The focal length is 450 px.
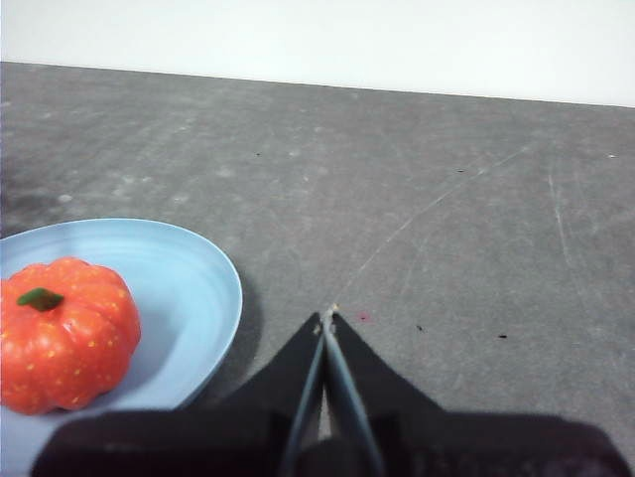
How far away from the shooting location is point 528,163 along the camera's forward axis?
0.506 metres

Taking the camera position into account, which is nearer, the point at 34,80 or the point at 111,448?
the point at 111,448

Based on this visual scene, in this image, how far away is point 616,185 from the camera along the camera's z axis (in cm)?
46.8

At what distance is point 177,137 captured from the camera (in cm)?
52.8

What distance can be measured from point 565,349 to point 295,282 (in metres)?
0.180

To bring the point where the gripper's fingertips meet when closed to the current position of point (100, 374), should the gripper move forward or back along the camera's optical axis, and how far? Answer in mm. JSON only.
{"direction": "forward", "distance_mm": 78}

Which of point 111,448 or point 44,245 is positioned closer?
point 111,448

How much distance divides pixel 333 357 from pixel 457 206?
1.135 ft

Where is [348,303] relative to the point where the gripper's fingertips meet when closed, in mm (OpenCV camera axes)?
(16, 20, 174)

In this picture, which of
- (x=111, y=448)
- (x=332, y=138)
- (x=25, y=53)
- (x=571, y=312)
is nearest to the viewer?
(x=111, y=448)

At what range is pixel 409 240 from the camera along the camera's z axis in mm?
371

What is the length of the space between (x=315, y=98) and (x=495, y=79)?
0.282 metres

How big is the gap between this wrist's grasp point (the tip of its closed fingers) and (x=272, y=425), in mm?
77

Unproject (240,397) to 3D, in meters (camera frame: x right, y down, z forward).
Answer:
(-0.016, 0.029, 0.082)

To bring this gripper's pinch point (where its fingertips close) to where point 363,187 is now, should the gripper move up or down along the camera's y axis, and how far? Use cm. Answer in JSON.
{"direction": "up", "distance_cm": 7.6}

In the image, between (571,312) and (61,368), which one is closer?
(61,368)

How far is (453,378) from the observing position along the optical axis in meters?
0.260

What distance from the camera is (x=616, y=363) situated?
27.2cm

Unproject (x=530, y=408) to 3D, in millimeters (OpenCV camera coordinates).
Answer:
(111, 93, 245)

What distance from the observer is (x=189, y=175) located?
0.452 m

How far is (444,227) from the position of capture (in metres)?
0.390

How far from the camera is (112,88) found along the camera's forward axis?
2.193 ft

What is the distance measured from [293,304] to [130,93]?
1.657 feet

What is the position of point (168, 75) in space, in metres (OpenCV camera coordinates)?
(-0.260, -0.268, 0.742)

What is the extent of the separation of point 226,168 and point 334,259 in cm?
18.7

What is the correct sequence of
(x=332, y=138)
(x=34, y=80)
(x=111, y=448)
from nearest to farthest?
(x=111, y=448) < (x=332, y=138) < (x=34, y=80)

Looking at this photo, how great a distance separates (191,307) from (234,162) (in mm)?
226
